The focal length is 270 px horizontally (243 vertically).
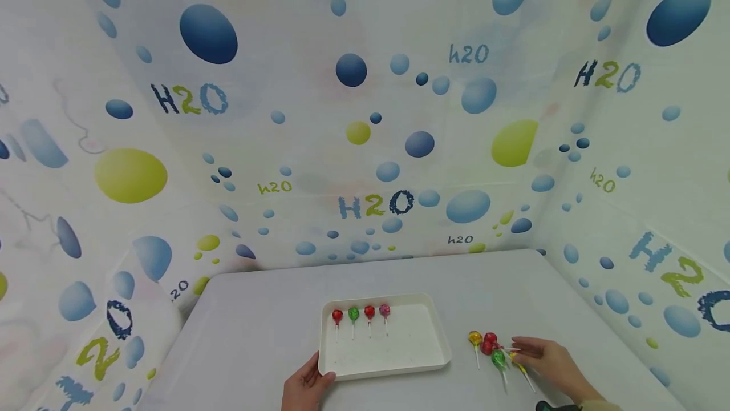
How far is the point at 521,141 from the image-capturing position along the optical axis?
635 millimetres

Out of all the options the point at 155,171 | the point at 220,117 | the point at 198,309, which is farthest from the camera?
the point at 198,309

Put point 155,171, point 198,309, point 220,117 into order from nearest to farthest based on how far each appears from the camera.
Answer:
point 220,117
point 155,171
point 198,309

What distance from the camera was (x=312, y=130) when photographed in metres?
0.576

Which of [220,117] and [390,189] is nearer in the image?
[220,117]

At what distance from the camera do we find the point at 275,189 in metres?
0.662

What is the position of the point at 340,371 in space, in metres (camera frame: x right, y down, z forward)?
(-0.068, 0.385, 0.567)

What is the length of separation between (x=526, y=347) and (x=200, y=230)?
822mm

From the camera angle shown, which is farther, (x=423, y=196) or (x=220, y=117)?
(x=423, y=196)

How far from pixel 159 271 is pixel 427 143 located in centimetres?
70.4

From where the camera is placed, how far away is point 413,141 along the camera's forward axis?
61.7cm

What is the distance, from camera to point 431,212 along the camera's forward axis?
0.761 metres

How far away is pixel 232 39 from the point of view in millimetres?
458

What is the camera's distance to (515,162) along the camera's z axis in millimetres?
660

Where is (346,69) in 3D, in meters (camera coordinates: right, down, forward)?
(-0.049, -0.277, 0.506)

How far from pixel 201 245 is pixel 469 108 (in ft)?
2.555

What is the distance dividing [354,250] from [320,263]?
0.416 feet

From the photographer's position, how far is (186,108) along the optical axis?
51.2cm

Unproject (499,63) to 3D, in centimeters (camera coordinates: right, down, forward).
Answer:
(24.7, -30.7, 53.4)

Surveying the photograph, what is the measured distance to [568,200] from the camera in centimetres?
75.9

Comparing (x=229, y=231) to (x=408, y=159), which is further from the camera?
(x=229, y=231)

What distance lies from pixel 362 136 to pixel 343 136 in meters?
0.042

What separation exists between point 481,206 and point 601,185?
265 millimetres
